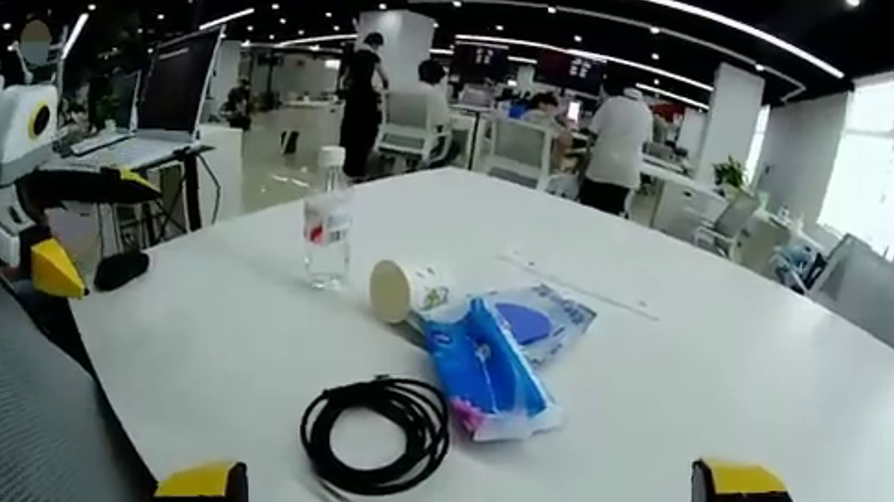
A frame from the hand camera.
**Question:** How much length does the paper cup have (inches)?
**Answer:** It's about 3.7 in long.

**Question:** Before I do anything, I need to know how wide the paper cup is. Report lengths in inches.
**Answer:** Just about 2.2 in.

